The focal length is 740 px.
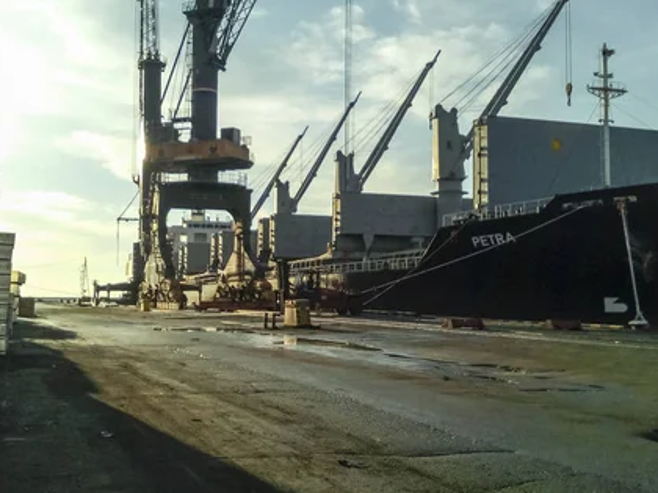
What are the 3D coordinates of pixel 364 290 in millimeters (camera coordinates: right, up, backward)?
(1926, -2412, -40769)

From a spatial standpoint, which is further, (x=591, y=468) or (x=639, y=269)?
(x=639, y=269)

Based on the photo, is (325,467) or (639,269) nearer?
(325,467)

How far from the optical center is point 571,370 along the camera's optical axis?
1334cm

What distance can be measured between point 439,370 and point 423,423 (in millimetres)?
5588

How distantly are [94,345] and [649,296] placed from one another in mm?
17630

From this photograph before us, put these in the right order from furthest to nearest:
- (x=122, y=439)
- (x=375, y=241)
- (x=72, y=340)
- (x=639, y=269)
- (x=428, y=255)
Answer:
1. (x=375, y=241)
2. (x=428, y=255)
3. (x=639, y=269)
4. (x=72, y=340)
5. (x=122, y=439)

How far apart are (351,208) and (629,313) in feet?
88.4

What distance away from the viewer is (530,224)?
26.7 meters

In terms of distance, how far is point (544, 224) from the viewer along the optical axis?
1035 inches

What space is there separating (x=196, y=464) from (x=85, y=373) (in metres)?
6.87

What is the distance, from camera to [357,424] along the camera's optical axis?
7387 mm

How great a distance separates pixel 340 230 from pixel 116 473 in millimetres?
44483

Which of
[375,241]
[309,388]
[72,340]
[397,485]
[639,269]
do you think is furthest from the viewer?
[375,241]

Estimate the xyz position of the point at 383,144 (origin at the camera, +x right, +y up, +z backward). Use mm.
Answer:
(5192, 9835, -71069)

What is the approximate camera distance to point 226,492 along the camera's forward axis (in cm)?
482

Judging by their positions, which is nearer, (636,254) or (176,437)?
(176,437)

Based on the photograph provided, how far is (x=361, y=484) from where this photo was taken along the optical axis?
16.8 feet

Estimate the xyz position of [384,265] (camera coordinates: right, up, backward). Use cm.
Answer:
(303, -102, -4050)

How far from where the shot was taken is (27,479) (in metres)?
5.02

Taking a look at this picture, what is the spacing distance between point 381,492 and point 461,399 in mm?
4688

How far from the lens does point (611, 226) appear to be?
2505cm

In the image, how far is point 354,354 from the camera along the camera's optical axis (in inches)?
638
